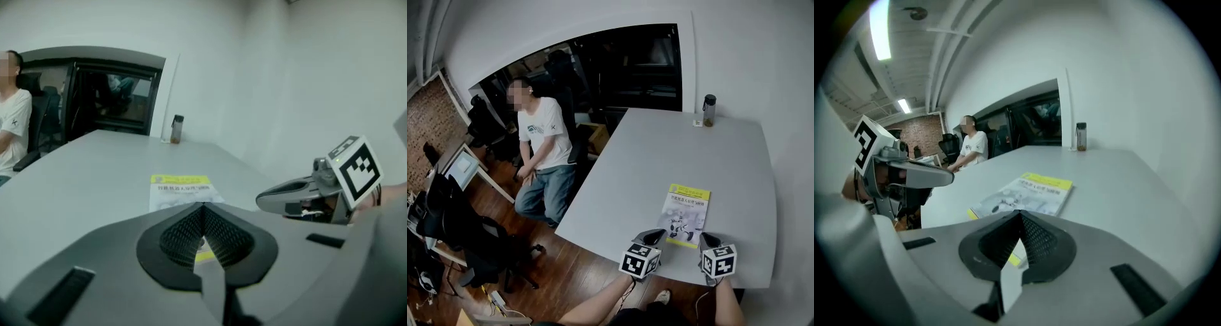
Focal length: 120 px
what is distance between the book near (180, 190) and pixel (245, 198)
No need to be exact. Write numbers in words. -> eight inches
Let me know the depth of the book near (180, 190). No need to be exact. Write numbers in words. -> twelve inches
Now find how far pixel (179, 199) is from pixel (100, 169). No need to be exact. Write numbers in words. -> eleven inches
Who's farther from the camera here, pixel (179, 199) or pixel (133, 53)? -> pixel (133, 53)
